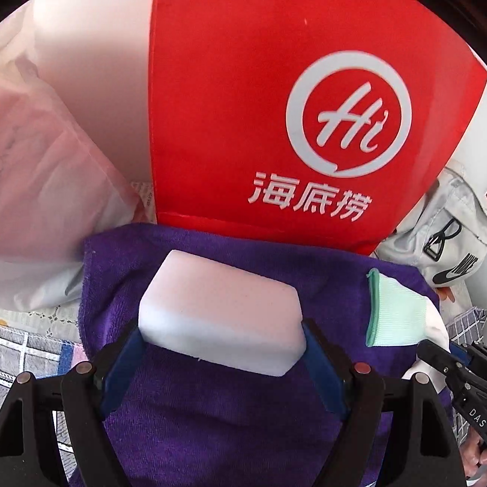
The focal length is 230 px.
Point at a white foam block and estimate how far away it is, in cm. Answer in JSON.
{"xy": [214, 311], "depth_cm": 10.2}
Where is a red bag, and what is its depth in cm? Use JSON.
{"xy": [307, 122], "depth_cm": 10.3}
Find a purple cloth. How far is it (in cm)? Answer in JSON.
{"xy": [193, 423], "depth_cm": 12.3}
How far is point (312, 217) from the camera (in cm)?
16.6
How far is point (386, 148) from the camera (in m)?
0.108
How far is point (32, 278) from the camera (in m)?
0.111
